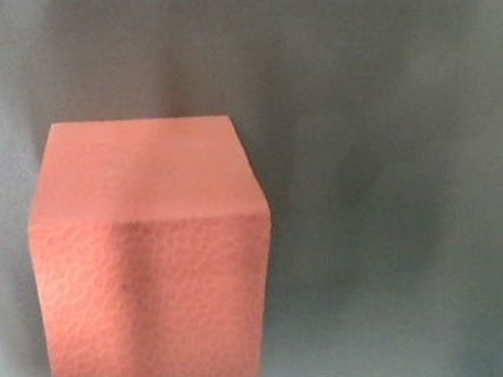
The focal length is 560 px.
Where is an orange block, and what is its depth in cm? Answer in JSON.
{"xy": [151, 215], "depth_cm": 12.9}
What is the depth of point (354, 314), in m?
0.230
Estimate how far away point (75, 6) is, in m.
0.164
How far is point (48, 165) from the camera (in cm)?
15.4
